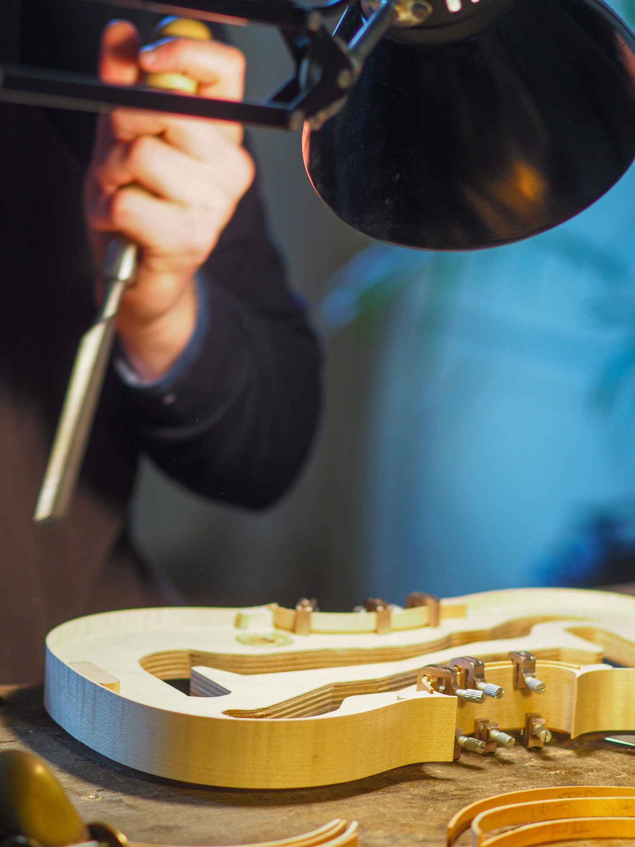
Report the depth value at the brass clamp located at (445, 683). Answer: ~66.3 cm
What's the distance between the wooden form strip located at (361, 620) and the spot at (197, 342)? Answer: ~32.0 cm
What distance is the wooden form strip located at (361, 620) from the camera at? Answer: ~76.5 cm
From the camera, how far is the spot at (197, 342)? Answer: ~100.5 cm
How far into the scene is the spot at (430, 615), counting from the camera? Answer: ~78.2 cm
